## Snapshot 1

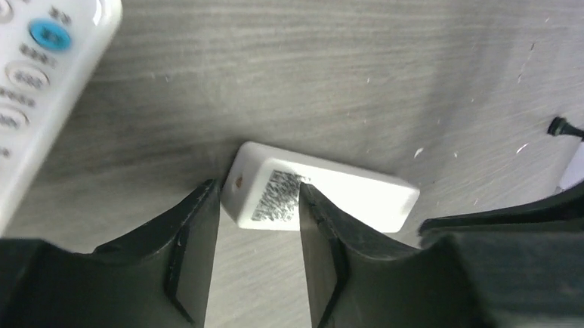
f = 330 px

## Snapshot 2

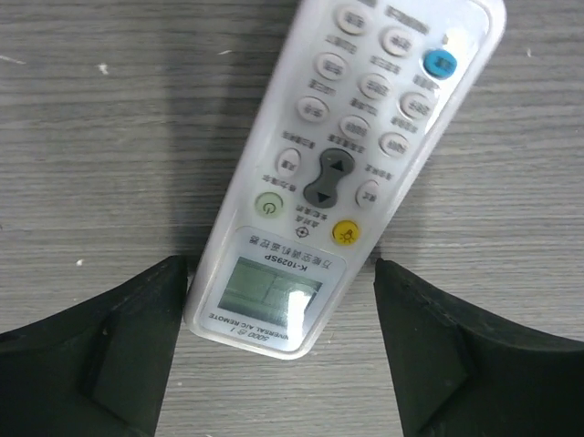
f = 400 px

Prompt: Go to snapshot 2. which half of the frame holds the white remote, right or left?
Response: Right.

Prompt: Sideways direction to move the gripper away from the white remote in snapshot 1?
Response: Right.

